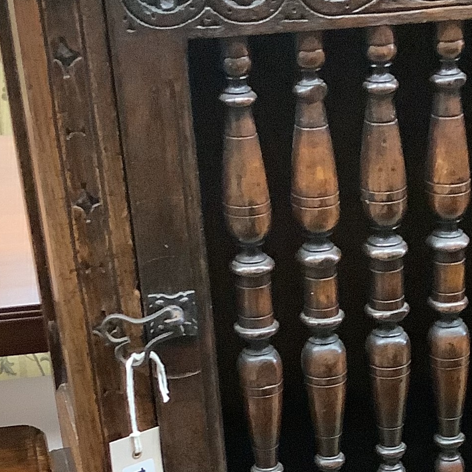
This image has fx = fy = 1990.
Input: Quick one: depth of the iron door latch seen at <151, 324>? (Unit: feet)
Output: That's 4.1 feet.
